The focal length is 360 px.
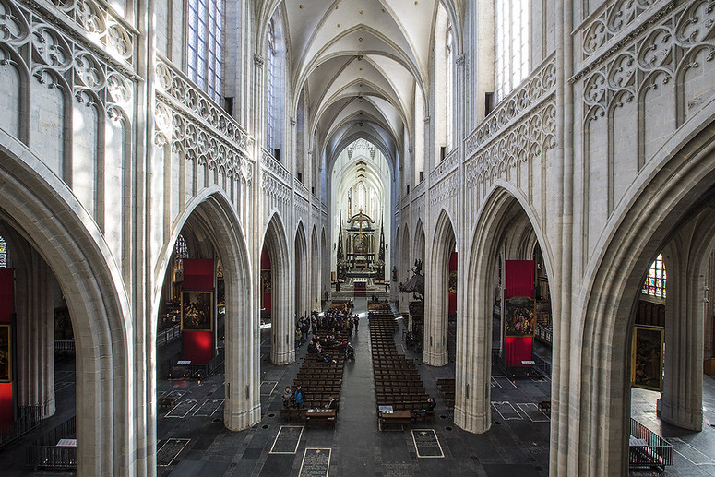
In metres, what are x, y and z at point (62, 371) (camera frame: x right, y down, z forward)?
(-12.50, 5.63, 15.44)

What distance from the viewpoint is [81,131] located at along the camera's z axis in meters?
5.01

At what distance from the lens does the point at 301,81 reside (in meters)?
18.6

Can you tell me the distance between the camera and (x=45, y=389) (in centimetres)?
1156

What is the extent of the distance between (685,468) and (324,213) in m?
30.0

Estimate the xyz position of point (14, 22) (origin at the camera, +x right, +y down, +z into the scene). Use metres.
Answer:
(-3.90, -2.45, 4.17)

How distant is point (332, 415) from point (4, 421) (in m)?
9.07

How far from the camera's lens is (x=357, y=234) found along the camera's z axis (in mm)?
53880

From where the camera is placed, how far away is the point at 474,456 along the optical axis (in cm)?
940

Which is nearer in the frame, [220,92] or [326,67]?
[220,92]

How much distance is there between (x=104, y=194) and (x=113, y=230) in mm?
577

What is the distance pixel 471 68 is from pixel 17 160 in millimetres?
11514

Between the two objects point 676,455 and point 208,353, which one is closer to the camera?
point 676,455

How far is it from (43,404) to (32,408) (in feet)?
1.07

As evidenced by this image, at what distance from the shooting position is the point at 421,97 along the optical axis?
75.7 feet

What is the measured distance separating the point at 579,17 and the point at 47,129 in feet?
26.0

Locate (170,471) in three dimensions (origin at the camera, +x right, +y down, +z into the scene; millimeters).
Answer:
(-4467, 5573, 8672)

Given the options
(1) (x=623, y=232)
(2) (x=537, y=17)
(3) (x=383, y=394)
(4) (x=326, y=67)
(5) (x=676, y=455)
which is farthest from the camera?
(4) (x=326, y=67)

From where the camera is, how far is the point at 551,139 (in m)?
6.77

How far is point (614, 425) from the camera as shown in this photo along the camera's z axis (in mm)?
5529

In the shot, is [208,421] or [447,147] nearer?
[208,421]

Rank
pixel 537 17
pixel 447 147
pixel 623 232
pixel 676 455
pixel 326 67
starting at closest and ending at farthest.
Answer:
1. pixel 623 232
2. pixel 537 17
3. pixel 676 455
4. pixel 447 147
5. pixel 326 67

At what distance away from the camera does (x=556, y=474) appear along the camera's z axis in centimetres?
621
